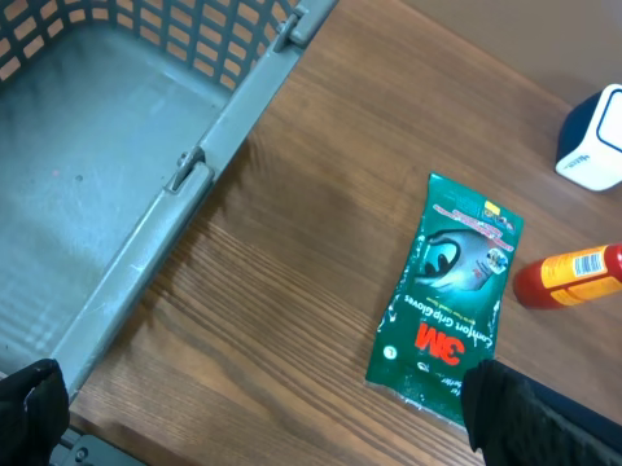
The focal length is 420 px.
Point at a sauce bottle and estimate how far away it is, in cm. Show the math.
Position in the image: (573, 277)
Edge pixels: (594, 247), (604, 294)
Span in pixels = √((604 − 594)² + (294 − 247)²) = 48 px
Physical span ≈ 5.0 cm
Distance from the camera = focal length × physical span / span in pixels = 420 × 5.0 / 48 = 43.8 cm
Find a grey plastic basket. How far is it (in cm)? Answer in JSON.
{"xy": [57, 114], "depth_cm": 45.0}
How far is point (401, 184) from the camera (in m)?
0.55
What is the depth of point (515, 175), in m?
0.60
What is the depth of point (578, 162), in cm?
59.2
